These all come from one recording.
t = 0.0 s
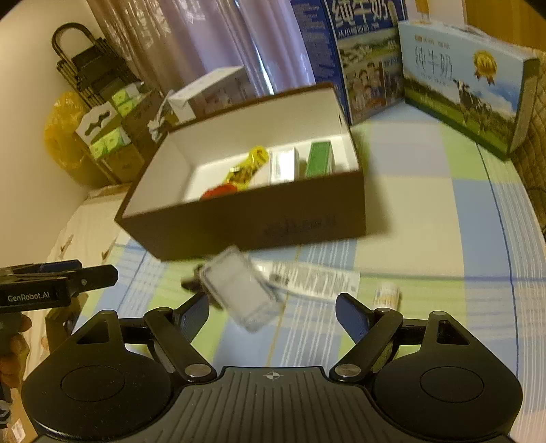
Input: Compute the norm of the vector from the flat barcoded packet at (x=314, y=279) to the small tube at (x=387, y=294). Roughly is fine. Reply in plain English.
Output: distance from the flat barcoded packet at (x=314, y=279) to the small tube at (x=387, y=294) is roughly 9 cm
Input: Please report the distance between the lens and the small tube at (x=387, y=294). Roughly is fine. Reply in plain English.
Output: Measured from the camera, the small tube at (x=387, y=294) is 25 cm away.
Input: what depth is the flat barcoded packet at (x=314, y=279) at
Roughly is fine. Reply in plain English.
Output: The distance between the lens and the flat barcoded packet at (x=314, y=279) is 30 cm.
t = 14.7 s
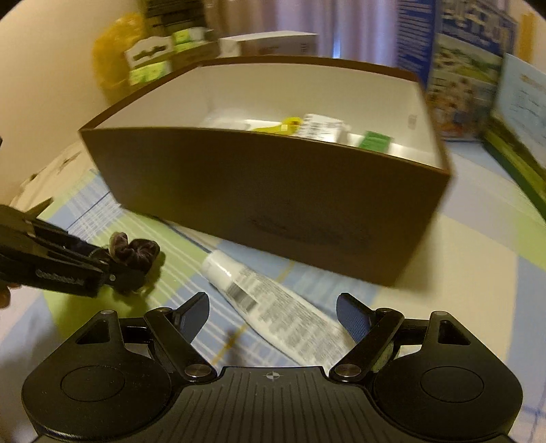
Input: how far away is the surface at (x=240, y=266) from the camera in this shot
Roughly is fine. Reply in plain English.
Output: The depth of the surface at (x=240, y=266) is 20 cm.
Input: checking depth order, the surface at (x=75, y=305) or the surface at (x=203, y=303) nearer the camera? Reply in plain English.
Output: Between the surface at (x=75, y=305) and the surface at (x=203, y=303), the one that comes first in depth is the surface at (x=203, y=303).
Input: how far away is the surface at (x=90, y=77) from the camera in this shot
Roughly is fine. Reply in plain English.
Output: The surface at (x=90, y=77) has a depth from the camera of 104 cm.
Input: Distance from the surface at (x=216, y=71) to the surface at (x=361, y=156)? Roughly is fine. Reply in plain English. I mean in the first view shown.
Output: Taking depth into account, the surface at (x=361, y=156) and the surface at (x=216, y=71) are 48 cm apart.
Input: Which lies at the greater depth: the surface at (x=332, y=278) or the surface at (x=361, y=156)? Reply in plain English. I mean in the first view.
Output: When the surface at (x=332, y=278) and the surface at (x=361, y=156) are compared by camera distance, the farther is the surface at (x=361, y=156).
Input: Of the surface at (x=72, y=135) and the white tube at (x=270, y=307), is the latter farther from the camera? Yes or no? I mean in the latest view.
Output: No
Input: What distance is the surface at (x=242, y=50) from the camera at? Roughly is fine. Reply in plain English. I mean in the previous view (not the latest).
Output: The surface at (x=242, y=50) sits 118 cm from the camera.
